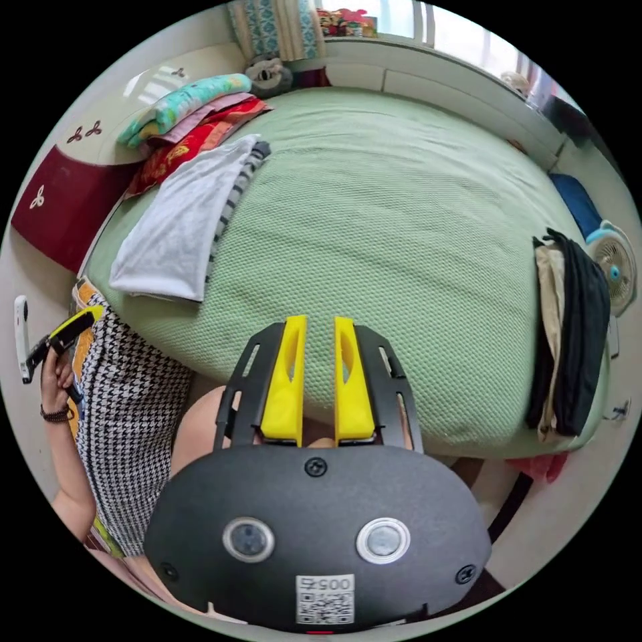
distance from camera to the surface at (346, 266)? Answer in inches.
10.3

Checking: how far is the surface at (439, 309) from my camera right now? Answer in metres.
0.237

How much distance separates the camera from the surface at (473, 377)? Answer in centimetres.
20.8

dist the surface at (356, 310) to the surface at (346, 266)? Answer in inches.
2.7

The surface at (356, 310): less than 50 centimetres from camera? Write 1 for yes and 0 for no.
1

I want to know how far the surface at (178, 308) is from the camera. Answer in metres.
0.280

